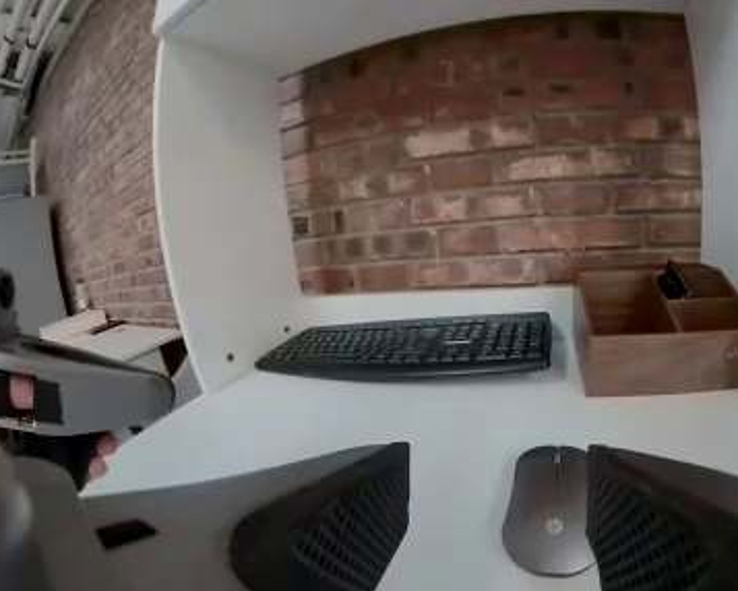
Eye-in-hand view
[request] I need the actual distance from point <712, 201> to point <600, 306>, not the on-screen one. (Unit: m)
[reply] roughly 0.217 metres
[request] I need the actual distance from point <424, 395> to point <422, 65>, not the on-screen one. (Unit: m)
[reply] roughly 0.548 metres
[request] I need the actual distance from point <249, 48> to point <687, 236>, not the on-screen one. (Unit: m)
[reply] roughly 0.787 metres
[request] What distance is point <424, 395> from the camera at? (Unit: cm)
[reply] Looks like 35.1 centimetres.
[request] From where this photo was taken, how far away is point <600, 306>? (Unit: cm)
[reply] I'd say 31.4 centimetres.
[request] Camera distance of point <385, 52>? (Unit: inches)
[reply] Somewhere near 20.4 inches.
